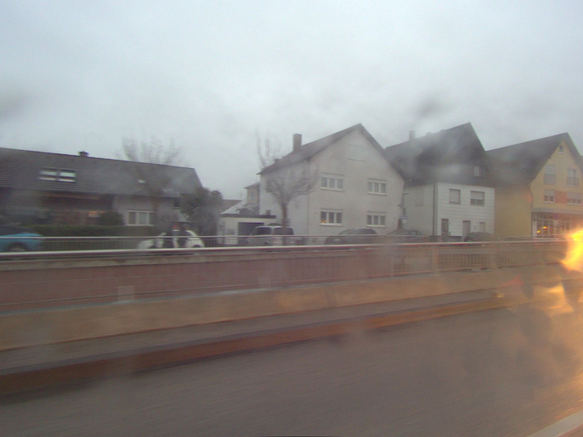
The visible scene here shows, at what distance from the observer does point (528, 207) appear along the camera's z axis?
132ft

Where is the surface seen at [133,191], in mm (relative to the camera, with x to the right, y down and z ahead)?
(-13462, -2197, 31092)

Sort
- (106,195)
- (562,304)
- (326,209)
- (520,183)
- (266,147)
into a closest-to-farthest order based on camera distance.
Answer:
(562,304) < (266,147) < (326,209) < (106,195) < (520,183)

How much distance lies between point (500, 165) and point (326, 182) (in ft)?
93.8

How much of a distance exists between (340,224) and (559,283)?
2117cm

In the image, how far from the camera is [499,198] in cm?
4308

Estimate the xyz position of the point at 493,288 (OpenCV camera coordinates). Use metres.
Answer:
(4.21, 1.41, 7.36)

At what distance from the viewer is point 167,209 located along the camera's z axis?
33098mm

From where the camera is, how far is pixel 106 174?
3238cm

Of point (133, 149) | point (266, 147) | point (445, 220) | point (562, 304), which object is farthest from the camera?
point (445, 220)

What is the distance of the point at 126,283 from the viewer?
40.4 feet

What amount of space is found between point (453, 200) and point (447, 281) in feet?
108

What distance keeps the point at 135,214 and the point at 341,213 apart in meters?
18.0

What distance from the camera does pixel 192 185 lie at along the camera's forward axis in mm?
30847

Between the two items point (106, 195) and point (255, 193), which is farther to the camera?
point (255, 193)

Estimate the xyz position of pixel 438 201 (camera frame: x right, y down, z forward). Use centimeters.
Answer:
(1498, -170, 3629)

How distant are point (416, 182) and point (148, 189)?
30.9 m

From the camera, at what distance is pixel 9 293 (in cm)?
1077

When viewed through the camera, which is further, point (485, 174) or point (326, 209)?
point (485, 174)

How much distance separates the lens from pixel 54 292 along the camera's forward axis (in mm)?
11302

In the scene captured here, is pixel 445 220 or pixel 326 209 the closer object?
pixel 326 209

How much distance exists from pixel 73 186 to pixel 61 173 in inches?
85.5

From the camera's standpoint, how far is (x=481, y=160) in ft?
127
